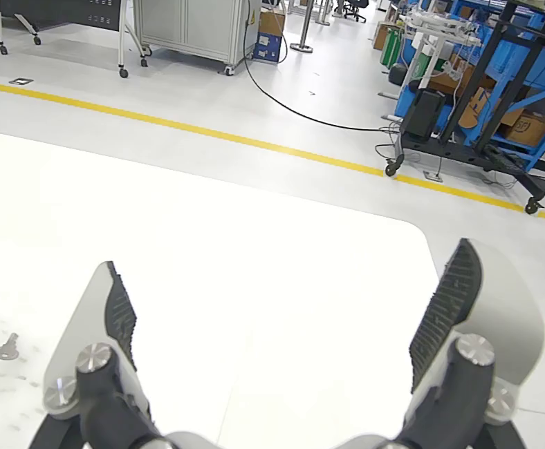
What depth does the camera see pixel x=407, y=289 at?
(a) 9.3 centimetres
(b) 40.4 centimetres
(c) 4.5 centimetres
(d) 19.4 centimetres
(b) 40.4 centimetres
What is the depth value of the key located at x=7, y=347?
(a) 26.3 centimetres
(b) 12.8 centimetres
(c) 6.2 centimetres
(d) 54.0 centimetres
(a) 26.3 centimetres
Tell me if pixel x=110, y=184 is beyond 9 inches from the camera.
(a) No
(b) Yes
(b) Yes
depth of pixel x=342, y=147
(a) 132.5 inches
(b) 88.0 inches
(b) 88.0 inches
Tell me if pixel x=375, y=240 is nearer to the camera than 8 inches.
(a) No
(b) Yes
(a) No
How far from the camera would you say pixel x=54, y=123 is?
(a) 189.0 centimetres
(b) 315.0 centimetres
(a) 189.0 centimetres
